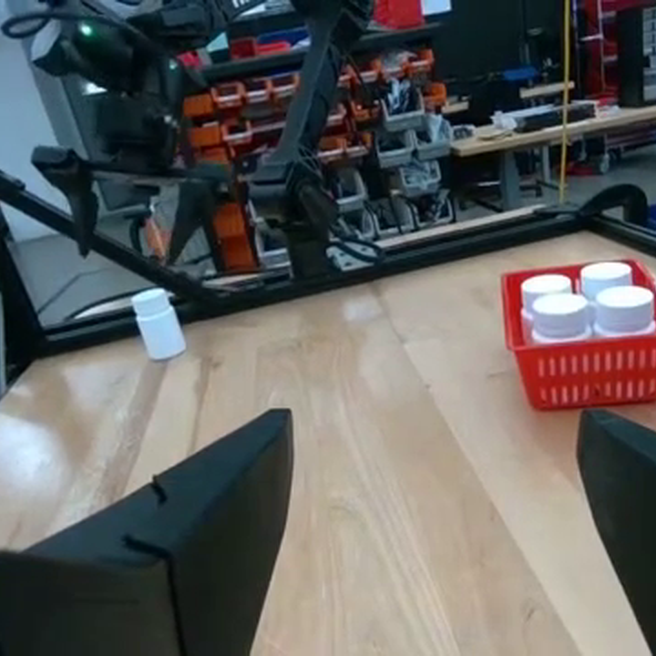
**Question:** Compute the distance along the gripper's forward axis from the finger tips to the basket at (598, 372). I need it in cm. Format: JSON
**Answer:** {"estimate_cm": 26.2}

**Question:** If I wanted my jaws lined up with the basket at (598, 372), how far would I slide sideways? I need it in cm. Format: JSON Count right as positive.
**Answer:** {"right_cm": 13.8}

